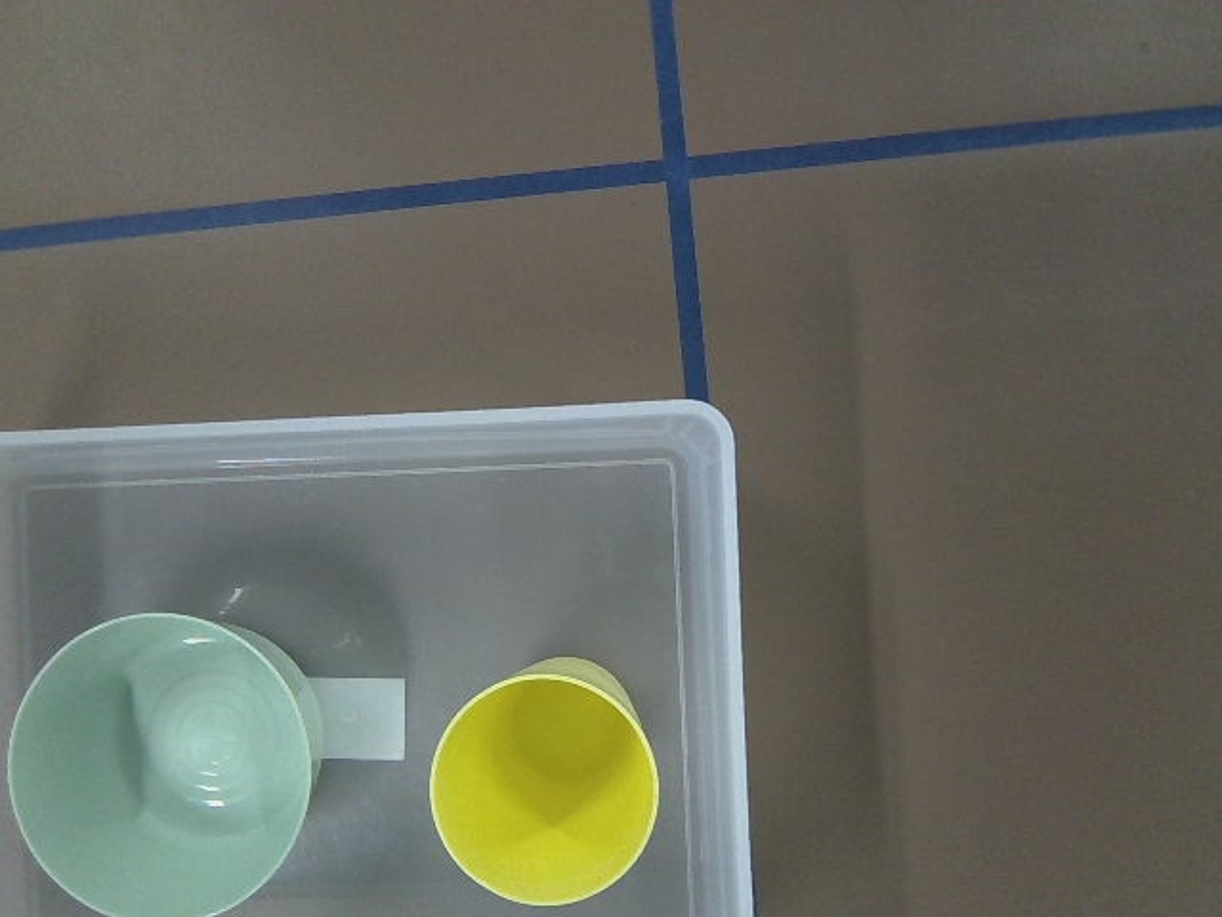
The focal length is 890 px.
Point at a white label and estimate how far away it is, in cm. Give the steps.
Position in the image: (358, 717)
Edges: (323, 720), (405, 720)
Span in pixels = 405 - 323 = 82 px
Real span ≈ 3.6 cm
Distance from the camera = focal length * real span / span in pixels = 890 * 3.6 / 82 = 39.1 cm
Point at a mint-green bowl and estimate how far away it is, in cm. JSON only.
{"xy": [163, 765], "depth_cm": 37.6}
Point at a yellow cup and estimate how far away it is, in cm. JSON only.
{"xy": [543, 788], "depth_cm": 36.2}
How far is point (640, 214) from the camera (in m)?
0.386
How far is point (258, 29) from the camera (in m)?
0.393
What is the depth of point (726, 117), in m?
0.385
